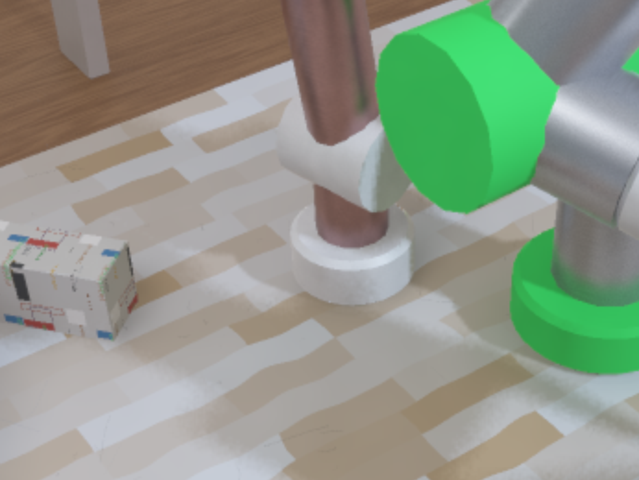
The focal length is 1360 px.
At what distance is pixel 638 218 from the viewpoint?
566 mm

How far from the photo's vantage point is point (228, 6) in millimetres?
2902

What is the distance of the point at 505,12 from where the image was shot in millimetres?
575

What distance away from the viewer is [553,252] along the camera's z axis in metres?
0.778

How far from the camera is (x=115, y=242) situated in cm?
80.5
